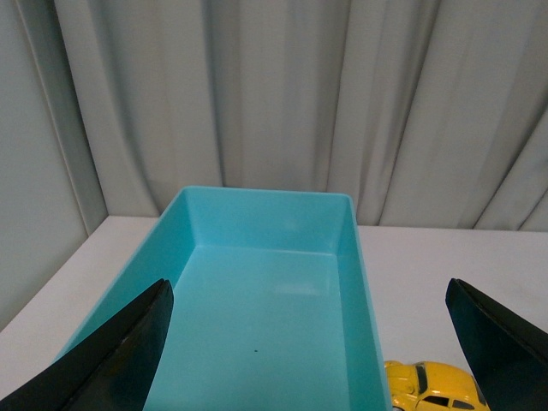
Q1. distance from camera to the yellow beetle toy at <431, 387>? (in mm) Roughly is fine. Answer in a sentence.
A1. From where the picture was taken, the yellow beetle toy at <431, 387> is about 298 mm away.

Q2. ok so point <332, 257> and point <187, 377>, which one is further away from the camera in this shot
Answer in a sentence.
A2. Ranking point <332, 257> and point <187, 377> by depth, the farther comes out as point <332, 257>.

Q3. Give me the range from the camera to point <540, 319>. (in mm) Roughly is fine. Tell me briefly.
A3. Along the camera's viewing axis, point <540, 319> is 420 mm out.

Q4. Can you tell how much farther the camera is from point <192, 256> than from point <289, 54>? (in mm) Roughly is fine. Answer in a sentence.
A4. Taking point <289, 54> as the reference, point <192, 256> is farther away by 82 mm.

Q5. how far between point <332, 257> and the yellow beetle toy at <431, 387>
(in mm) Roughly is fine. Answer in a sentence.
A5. The distance from point <332, 257> to the yellow beetle toy at <431, 387> is 234 mm.

